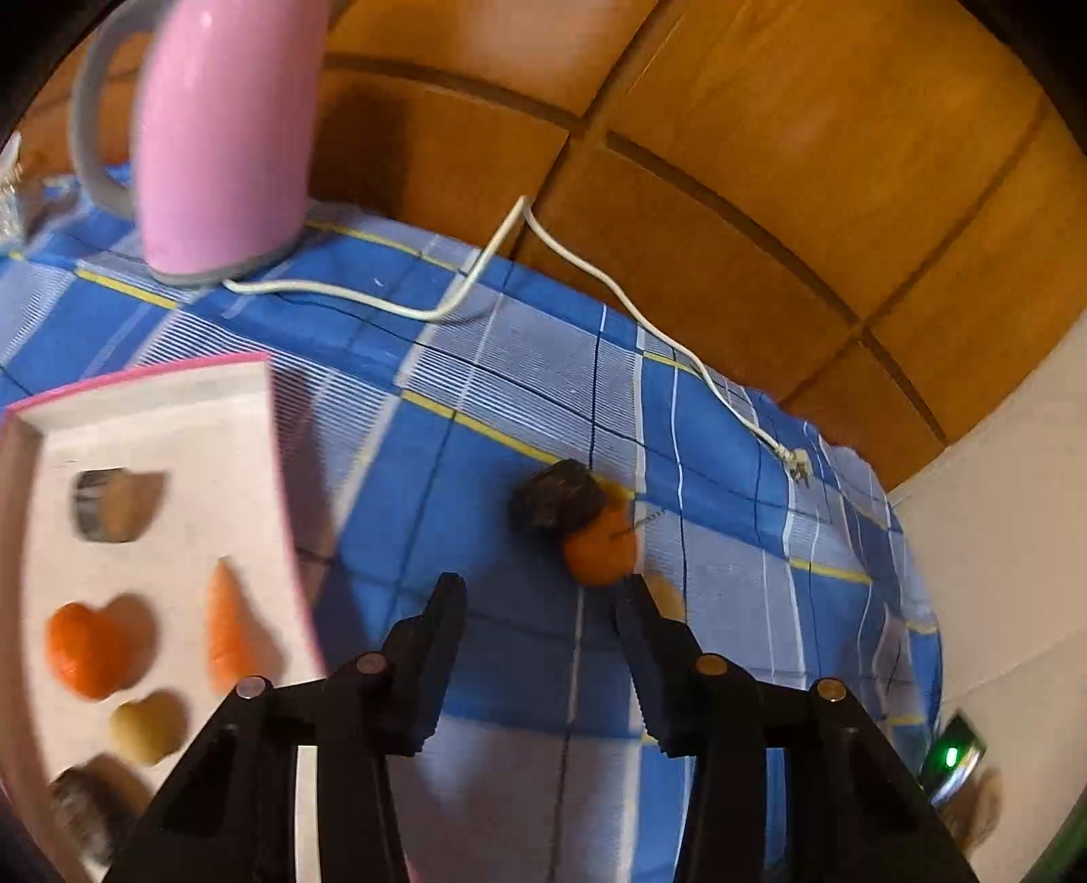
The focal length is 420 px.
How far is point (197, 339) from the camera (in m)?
0.183
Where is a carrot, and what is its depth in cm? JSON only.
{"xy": [228, 636], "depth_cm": 11.5}
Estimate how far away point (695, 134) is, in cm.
25.9
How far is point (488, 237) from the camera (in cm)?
36.8
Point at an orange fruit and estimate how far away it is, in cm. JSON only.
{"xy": [602, 554], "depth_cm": 20.7}
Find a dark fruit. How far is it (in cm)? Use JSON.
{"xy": [558, 503], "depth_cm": 20.7}
